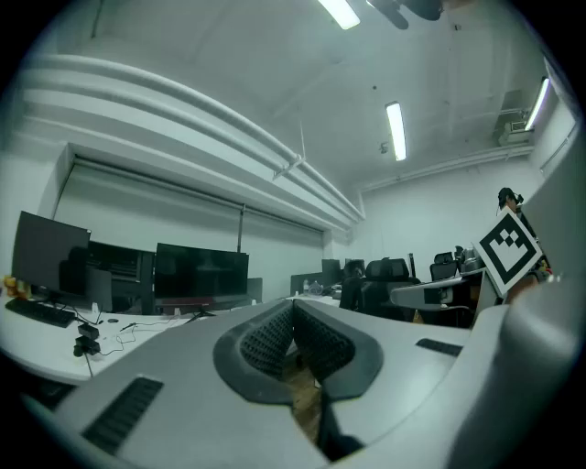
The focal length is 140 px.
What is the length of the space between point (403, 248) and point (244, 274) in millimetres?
3243

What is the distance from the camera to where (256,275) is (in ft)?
5.18

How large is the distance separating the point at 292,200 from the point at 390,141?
216.4cm

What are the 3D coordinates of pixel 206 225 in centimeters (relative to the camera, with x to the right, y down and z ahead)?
(-84.9, -6.8, 125.1)

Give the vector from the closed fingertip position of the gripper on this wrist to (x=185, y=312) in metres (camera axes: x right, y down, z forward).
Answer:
(-0.742, 0.498, 0.630)

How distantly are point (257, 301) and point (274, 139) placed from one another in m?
1.42

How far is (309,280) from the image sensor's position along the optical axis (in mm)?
1730

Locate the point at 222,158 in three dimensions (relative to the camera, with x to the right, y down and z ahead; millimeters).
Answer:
(-645, -693, 1128)

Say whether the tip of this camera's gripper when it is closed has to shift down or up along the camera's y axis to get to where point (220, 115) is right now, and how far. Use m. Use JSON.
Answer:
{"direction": "up", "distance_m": 0.848}

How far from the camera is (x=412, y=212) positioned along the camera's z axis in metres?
2.59

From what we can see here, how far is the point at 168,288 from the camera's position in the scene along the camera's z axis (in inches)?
24.45

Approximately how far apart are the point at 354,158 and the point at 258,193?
7.197 ft

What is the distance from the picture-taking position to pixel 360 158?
2.51 meters

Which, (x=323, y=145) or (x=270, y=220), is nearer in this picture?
(x=270, y=220)

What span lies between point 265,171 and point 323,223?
149.8 centimetres

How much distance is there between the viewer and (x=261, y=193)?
1.57m

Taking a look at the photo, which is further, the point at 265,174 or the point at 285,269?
the point at 285,269

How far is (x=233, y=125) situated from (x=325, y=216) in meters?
2.15

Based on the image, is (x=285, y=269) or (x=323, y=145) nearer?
(x=285, y=269)

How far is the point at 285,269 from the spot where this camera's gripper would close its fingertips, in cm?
189.1

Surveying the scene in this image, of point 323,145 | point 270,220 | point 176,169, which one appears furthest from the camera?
point 323,145

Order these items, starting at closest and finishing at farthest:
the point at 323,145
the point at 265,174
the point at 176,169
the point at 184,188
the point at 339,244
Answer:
1. the point at 176,169
2. the point at 184,188
3. the point at 265,174
4. the point at 323,145
5. the point at 339,244

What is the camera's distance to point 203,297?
76.8cm

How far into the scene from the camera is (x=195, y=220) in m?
1.18

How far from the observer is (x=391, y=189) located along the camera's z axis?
2.97m

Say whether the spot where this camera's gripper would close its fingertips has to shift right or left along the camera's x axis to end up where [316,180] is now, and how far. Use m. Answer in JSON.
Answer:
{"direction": "right", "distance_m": 0.265}

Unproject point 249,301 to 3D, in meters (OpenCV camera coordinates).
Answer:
(-0.383, 0.617, 1.141)
